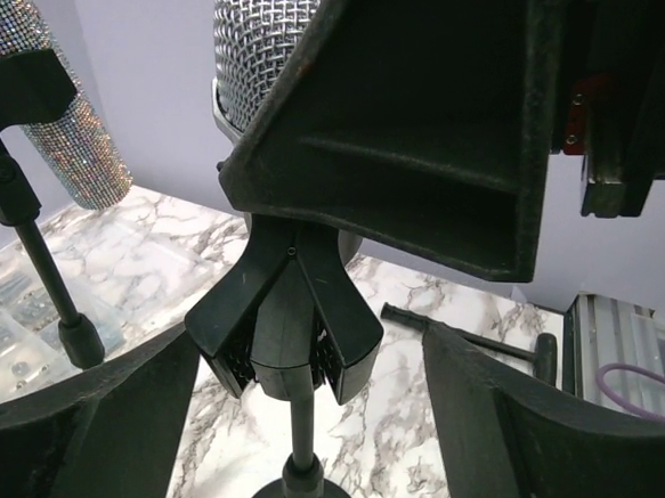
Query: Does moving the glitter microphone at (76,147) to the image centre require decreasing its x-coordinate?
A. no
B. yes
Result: A. no
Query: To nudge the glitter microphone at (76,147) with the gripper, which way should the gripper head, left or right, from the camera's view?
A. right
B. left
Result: B. left
